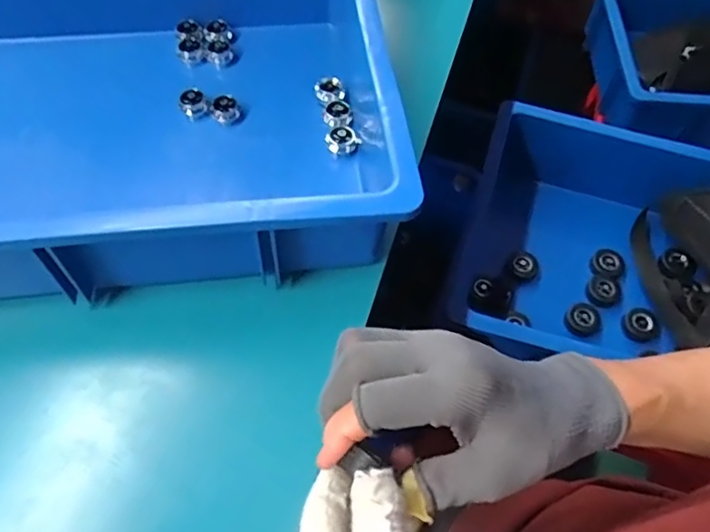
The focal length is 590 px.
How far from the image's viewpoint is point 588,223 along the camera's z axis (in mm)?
787

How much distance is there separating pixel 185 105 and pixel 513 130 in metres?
0.42

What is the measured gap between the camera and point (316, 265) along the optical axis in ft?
1.40

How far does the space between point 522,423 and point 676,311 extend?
46.0cm

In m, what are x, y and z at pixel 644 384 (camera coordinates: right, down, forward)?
(0.165, 0.067, 0.336)

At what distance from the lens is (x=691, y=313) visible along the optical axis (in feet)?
2.13

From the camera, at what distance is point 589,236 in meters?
0.79

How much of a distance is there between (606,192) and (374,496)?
0.62 metres

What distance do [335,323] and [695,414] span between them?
233 millimetres

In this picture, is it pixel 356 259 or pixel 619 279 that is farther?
pixel 619 279

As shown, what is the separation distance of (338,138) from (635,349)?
41.9 cm

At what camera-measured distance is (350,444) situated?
0.956 feet

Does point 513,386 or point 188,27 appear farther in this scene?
point 188,27

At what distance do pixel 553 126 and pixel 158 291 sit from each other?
1.670 ft

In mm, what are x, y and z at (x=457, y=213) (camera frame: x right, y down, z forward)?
(189, -97, 1082)

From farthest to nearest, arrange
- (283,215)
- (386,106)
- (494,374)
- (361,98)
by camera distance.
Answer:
(361,98) > (386,106) > (283,215) > (494,374)

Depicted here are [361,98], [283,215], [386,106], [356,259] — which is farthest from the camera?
[361,98]

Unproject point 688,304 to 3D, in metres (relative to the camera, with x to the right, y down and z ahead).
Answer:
(0.371, 0.043, 0.656)

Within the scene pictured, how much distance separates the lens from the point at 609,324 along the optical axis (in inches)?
26.41

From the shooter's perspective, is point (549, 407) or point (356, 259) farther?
point (356, 259)

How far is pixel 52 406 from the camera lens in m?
0.49

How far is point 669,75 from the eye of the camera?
95.5cm

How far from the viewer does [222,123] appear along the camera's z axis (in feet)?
1.60
